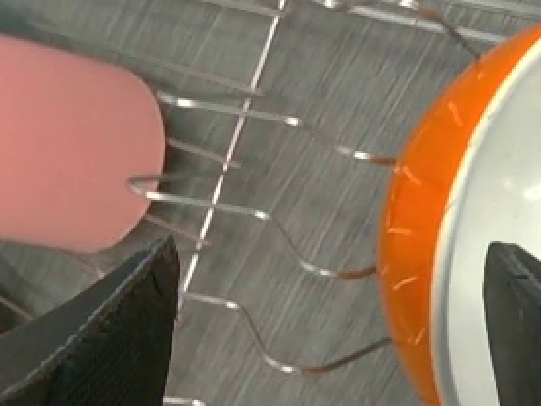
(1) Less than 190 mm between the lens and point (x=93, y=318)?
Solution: Yes.
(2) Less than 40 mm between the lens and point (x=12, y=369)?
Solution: No.
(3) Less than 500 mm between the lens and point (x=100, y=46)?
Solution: Yes.
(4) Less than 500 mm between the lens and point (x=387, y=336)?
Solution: Yes.
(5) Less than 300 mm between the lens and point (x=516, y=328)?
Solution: Yes.
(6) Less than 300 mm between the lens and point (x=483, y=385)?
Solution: Yes.
